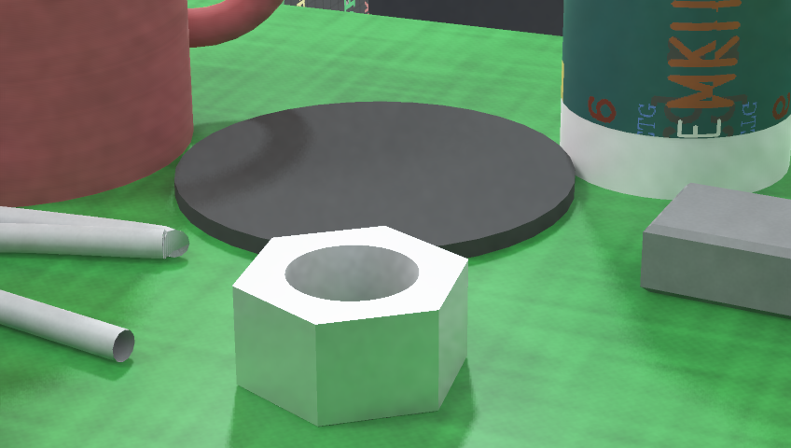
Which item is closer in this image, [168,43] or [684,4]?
[684,4]

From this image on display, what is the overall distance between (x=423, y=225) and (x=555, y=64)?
0.414 feet

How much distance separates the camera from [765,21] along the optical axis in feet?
1.37

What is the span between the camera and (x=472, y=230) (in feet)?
1.33

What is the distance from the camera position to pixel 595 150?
436mm

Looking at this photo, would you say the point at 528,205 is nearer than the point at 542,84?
Yes

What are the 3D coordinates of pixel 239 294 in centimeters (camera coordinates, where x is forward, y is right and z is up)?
(34.1, -2.8, -1.3)

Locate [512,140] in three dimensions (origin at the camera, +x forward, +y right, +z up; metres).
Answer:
(0.455, 0.028, 0.020)

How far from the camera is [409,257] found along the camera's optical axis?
0.35 m

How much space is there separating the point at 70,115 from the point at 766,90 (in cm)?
15.7

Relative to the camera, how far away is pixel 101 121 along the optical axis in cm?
43.0

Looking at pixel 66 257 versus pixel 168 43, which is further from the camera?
pixel 168 43

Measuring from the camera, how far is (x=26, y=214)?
1.341 ft

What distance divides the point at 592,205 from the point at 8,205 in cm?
13.2

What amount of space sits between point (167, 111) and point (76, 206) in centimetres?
3.5

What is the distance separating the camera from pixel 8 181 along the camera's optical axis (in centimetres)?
42.6

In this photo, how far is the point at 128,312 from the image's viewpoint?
378 mm
